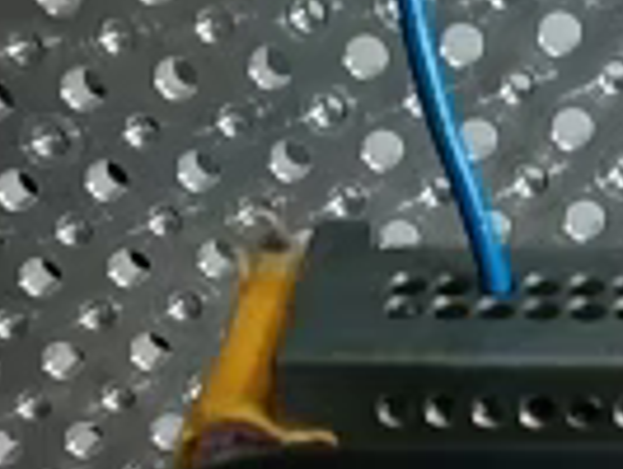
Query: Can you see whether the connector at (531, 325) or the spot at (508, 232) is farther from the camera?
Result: spot at (508, 232)
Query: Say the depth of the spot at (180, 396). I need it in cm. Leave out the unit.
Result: 32.7
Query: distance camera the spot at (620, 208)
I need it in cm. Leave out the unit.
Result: 28.8
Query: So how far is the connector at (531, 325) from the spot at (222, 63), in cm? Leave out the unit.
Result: 18.2
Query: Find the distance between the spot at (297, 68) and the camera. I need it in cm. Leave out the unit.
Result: 29.2
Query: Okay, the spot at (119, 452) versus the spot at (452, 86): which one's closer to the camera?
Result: spot at (452, 86)
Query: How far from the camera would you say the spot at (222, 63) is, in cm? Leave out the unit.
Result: 29.6
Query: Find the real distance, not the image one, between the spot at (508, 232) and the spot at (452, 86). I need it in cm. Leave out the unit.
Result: 3.3
